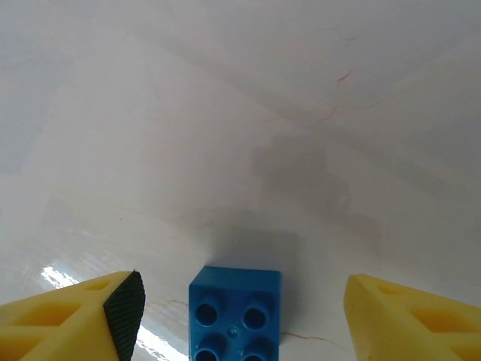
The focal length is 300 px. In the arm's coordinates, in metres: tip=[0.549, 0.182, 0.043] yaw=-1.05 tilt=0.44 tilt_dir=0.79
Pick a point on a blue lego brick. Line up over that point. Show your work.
Blue lego brick: at (234, 312)
Going straight down, the gripper lands at: (246, 277)
Gap right in the picture ≈ -0.002 m
Gap up in the picture ≈ -0.010 m
Picture right, in the arm's axes = (cos(yaw), sin(yaw)) = (cos(-1.05), sin(-1.05)) = (0.498, -0.867)
Picture up, in the arm's axes = (-sin(yaw), cos(yaw)) = (0.867, 0.498)
Move = gap right × picture right + gap up × picture up = -0.002 × (0.498, -0.867) + (-0.010) × (0.867, 0.498) = (-0.010, -0.003) m
Target = tip + move = (0.549, 0.182) + (-0.010, -0.003) = (0.539, 0.179) m
Length of the move = √((-0.010)² + (-0.003)²) = 0.010 m
Lined up to begin with (within 0.02 m)? 0.010 < 0.02, so yes
